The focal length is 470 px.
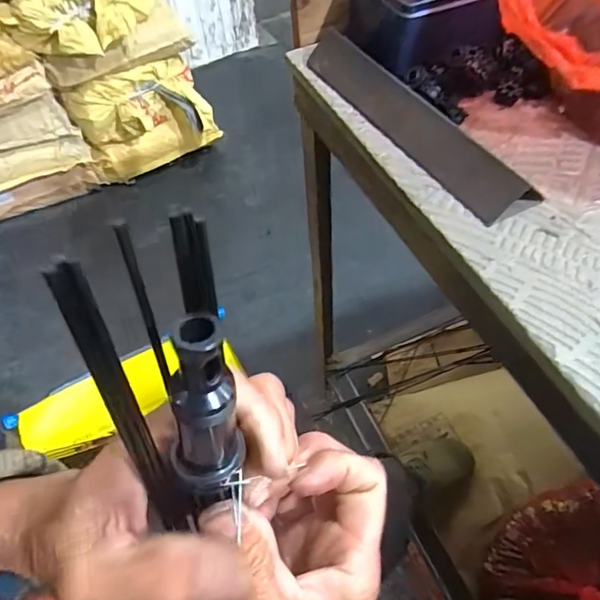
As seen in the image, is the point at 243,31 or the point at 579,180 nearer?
the point at 579,180

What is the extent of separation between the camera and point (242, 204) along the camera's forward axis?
1.628 m

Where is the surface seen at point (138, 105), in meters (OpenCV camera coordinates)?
(-0.479, -0.576, 1.409)

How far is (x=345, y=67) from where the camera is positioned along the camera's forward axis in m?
0.411

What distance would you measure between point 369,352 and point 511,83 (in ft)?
2.329

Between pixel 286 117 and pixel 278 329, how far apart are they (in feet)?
2.678

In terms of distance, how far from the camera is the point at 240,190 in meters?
1.640

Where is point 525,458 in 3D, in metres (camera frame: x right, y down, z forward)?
(0.405, 0.285, 0.854)

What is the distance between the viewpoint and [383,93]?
1.250 feet

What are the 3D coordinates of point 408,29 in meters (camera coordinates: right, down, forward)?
(0.089, -0.220, 0.387)

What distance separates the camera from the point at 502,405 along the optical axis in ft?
3.177

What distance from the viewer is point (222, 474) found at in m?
0.148

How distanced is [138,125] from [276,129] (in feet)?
1.646

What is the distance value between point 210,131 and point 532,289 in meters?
1.479

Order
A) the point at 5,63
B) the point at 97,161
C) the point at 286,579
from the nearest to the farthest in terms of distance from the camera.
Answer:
the point at 286,579 < the point at 5,63 < the point at 97,161

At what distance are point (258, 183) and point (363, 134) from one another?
4.271ft

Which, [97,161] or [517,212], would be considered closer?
[517,212]

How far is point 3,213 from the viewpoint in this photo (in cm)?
153.1

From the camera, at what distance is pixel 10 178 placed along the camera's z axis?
145.2 centimetres

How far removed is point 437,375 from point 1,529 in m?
0.947

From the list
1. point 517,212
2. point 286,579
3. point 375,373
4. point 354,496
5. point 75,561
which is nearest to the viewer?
point 75,561

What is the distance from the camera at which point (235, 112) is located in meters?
1.938

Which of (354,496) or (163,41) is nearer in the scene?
(354,496)
